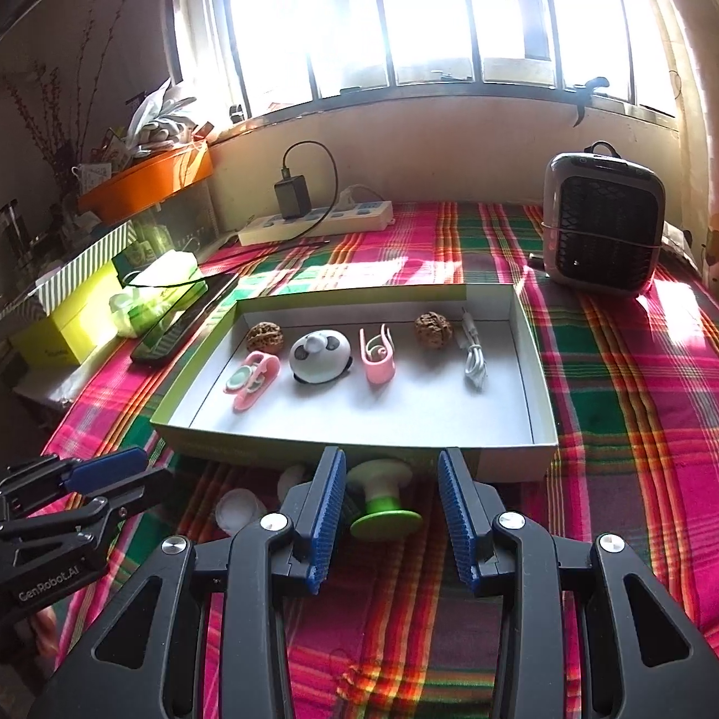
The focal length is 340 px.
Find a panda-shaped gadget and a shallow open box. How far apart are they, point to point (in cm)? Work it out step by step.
Panda-shaped gadget: at (321, 356), depth ≈ 23.9 cm
Shallow open box: at (502, 461), depth ≈ 15.3 cm
Difference in the image plane ≈ 11.6 cm
Depth difference = 23.9 − 15.3 = 8.6 cm
Total distance = √(difference in the image plane² + depth difference²) = √(11.6² + 8.6²) = 14.4 cm
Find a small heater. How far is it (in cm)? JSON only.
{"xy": [601, 222], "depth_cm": 23.3}
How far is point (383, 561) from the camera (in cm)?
14.8
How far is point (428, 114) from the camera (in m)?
0.436
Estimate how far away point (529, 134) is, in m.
0.420
